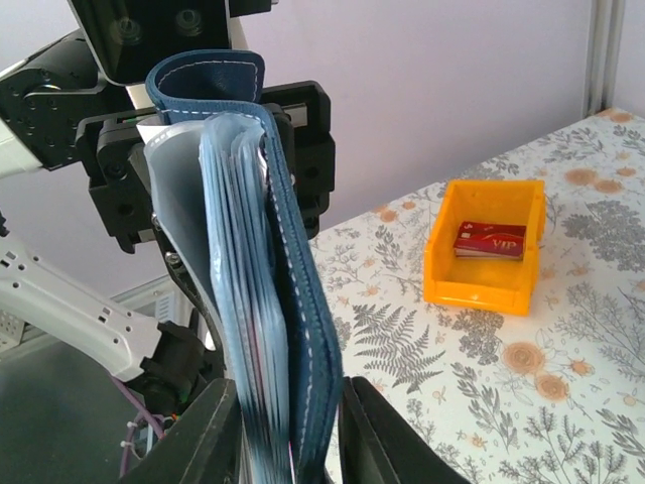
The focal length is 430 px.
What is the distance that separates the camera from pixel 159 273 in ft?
2.616

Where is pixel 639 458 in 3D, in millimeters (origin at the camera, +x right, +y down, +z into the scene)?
(281, 193, 406)

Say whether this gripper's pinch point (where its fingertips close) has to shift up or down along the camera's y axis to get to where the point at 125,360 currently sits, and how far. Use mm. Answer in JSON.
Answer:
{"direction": "down", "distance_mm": 89}

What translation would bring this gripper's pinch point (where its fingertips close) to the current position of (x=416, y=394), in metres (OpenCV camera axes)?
(0.113, 0.141, 0.410)

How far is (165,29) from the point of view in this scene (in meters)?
0.135

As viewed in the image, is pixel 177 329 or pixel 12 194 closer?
pixel 177 329

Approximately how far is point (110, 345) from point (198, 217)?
39.9cm

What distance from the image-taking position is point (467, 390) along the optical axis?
0.492 meters

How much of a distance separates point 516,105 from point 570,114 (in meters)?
0.120

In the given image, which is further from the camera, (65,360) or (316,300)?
(65,360)

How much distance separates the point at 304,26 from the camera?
0.594 metres

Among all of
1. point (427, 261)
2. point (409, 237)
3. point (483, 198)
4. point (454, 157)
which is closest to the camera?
point (427, 261)

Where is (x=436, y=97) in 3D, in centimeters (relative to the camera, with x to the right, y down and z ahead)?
(18.2, -23.2, 71.4)

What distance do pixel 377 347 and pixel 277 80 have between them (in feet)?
1.313

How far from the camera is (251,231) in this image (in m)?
0.083

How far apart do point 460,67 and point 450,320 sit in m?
0.396

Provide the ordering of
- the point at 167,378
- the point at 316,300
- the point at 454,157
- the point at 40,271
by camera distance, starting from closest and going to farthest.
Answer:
the point at 316,300, the point at 40,271, the point at 167,378, the point at 454,157

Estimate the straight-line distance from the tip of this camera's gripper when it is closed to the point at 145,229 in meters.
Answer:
0.105

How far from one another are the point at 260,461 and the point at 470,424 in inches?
17.44

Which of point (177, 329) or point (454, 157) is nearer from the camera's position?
point (177, 329)

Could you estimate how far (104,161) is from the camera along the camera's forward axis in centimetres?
14.6

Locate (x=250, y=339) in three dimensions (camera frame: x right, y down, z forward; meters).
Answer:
(-0.014, 0.018, 0.080)

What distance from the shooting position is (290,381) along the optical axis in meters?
0.083

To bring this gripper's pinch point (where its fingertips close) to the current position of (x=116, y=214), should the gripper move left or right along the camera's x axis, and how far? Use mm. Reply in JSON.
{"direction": "left", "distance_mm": 74}

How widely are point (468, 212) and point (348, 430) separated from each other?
0.605 m

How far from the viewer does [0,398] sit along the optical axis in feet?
2.293

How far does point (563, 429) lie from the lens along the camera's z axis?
1.438 ft
